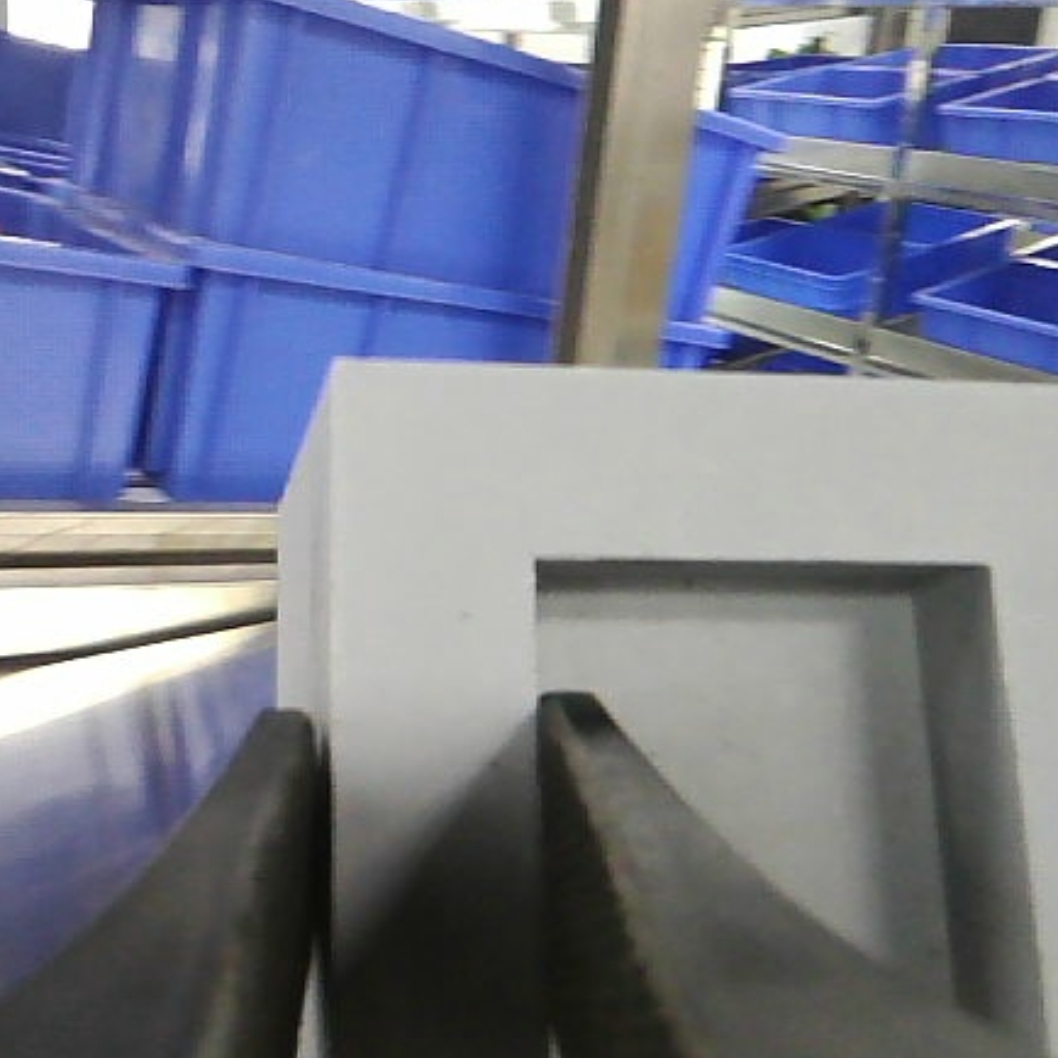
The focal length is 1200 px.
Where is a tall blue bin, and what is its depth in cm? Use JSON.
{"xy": [266, 115], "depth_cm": 73.8}
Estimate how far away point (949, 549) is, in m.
0.12
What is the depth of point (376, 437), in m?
0.11
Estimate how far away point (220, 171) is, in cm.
74.1
